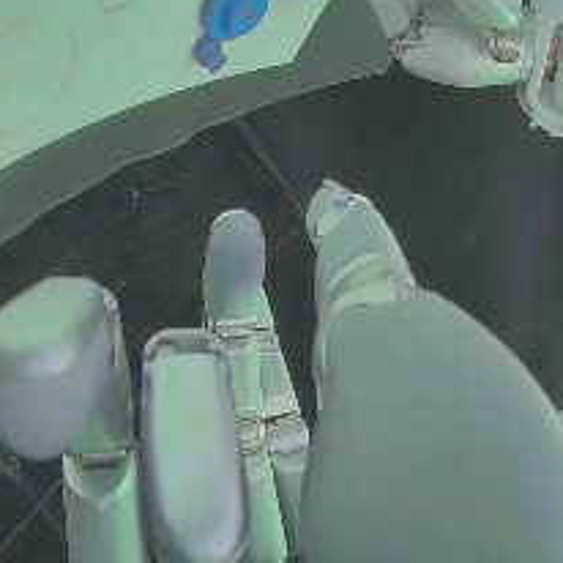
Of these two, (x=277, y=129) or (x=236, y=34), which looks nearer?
(x=236, y=34)

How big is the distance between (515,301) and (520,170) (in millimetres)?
315

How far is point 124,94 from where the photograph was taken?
0.260 m

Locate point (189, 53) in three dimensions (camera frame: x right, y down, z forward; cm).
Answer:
(-7.8, -14.8, 28.2)

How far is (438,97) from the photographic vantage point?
893 millimetres

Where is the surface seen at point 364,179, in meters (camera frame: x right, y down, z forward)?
(0.225, -0.231, 0.997)

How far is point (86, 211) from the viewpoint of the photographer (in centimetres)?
77.1

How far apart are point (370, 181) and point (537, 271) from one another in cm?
54.1

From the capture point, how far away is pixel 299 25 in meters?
0.368

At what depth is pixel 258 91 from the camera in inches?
17.10

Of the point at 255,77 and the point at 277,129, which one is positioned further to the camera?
the point at 277,129

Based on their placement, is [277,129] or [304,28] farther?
[277,129]

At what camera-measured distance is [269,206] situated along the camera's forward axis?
38.52 inches

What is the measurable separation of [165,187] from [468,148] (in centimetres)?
78.5

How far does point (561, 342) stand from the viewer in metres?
0.923

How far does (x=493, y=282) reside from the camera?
0.956 metres

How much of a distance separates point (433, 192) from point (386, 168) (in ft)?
0.461

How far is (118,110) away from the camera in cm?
26.7

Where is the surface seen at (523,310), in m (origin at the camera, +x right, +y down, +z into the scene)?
(0.719, 0.054, 0.943)

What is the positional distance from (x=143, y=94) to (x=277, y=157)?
0.780 metres

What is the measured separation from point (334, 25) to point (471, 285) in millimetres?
780

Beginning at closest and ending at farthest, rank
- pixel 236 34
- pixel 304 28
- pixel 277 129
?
pixel 236 34 → pixel 304 28 → pixel 277 129

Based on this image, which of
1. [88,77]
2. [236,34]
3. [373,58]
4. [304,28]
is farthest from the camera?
[373,58]
